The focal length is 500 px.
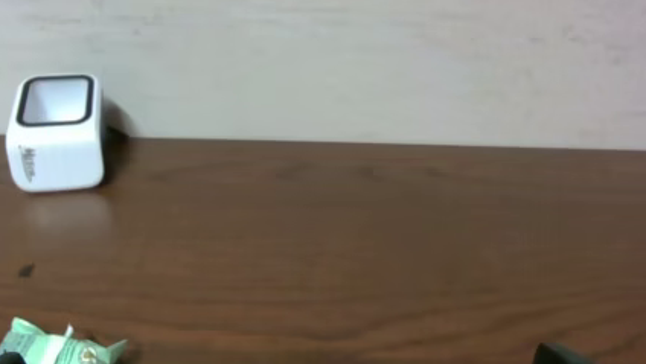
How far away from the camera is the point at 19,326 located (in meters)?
0.279

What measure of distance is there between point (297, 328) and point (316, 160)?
264mm

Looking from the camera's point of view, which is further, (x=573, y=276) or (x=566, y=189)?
(x=566, y=189)

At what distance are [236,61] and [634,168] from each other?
0.464 meters

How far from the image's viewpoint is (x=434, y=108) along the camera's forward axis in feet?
1.937

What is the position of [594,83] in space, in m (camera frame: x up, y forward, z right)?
(0.109, 0.587, 0.299)

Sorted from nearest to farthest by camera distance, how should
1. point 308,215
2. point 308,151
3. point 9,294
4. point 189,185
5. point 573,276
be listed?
point 9,294
point 573,276
point 308,215
point 189,185
point 308,151

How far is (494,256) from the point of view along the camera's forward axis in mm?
420

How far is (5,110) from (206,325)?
1.384 ft

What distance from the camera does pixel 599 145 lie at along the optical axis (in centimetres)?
62.5

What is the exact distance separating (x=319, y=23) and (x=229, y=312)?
1.092 ft

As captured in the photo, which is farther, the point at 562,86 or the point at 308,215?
the point at 562,86

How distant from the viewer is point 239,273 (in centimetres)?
37.3

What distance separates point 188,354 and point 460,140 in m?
0.429

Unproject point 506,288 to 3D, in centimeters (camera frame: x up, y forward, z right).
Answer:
(-8.1, 38.3, 13.7)

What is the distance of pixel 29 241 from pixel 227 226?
0.167 m

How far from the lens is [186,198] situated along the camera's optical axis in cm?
46.6

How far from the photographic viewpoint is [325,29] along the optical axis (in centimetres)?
54.0

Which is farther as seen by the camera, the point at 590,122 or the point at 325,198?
the point at 590,122

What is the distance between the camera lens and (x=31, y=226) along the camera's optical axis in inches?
16.07

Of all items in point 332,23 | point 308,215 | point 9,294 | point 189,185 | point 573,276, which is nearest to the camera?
point 9,294

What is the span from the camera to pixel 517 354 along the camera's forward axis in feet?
1.062

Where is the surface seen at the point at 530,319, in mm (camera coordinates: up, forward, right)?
(-96, 355, 144)
